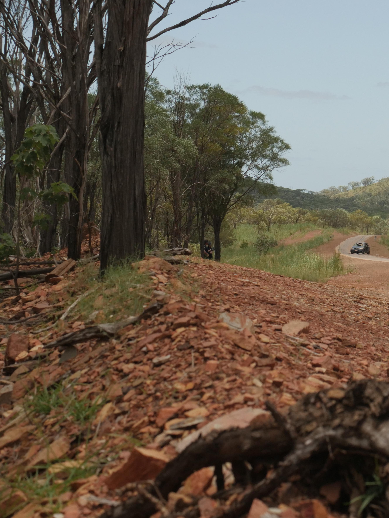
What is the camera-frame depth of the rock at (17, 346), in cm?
670.0
